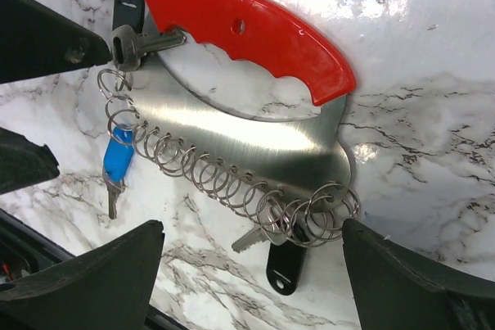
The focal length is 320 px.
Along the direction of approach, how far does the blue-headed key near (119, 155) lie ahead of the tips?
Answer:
3.3 inches.
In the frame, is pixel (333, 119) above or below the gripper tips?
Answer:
Above.
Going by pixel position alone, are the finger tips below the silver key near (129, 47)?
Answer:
Yes.
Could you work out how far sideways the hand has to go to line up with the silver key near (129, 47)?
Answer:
Left 2.8 inches.
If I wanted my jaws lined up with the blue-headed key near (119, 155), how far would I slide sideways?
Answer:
Left 3.8 inches.
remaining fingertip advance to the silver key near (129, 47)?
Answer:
3.8 inches.
